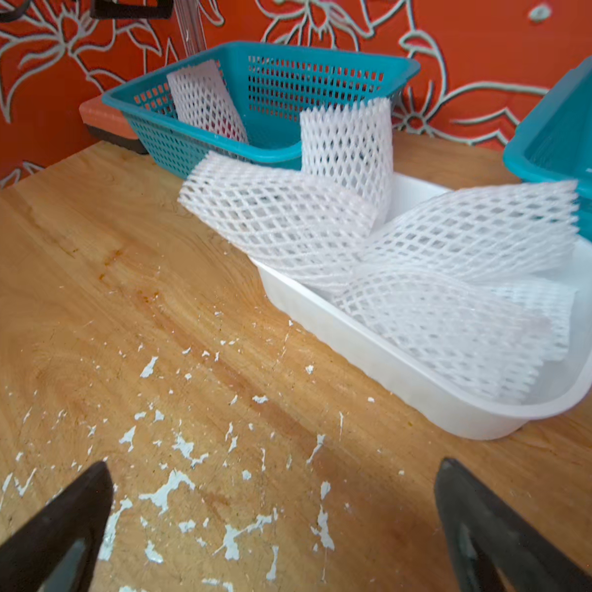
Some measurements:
Along the gripper's forward direction, how far do the fingertips have left to the white tray @ (474,418)? Tell me briefly. Answer: Estimated 7 centimeters.
Which direction and how far sideways to align the fingertips with the white tray @ (474,418)? Answer in a sentence. Answer: That's 11 centimeters right.
